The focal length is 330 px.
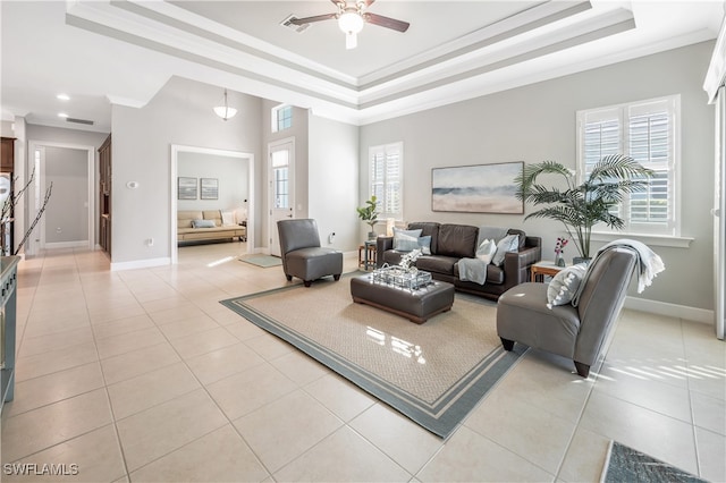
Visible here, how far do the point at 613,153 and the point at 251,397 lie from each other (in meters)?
4.69

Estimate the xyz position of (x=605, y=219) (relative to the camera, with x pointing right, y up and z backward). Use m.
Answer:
(2.67, 0.24, -3.63)

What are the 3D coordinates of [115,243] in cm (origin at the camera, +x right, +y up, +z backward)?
(-437, -3, -580)

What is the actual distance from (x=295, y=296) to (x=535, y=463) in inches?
128

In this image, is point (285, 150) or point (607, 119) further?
point (285, 150)

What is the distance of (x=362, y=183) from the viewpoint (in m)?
7.37

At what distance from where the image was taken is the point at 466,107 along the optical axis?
213 inches

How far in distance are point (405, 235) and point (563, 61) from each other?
311 centimetres

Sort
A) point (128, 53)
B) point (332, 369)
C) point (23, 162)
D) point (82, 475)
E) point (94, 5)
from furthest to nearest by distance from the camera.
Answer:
1. point (23, 162)
2. point (128, 53)
3. point (94, 5)
4. point (332, 369)
5. point (82, 475)

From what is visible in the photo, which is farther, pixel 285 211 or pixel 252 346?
pixel 285 211

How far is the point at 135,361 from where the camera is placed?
101 inches

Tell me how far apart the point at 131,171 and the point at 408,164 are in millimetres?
5070

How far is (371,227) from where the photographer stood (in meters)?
7.05

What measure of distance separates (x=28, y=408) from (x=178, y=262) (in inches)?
199

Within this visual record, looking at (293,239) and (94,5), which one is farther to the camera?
(293,239)

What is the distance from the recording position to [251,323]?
3354mm

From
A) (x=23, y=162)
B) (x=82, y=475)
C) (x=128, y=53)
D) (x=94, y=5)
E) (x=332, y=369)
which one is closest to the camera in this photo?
(x=82, y=475)

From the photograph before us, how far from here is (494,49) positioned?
4.29 meters

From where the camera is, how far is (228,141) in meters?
7.34

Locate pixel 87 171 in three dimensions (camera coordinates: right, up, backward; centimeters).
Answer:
(-696, 176, -832)

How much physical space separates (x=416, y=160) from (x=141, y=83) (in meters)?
4.58

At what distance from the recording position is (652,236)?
371 cm

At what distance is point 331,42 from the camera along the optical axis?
4.51m
